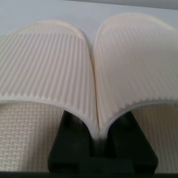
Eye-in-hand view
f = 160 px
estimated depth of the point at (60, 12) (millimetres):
192
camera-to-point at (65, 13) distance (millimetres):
191
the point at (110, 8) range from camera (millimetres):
199
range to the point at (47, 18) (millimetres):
191
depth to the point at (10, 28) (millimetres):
177
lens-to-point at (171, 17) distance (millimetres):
202
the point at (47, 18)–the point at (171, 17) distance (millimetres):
154
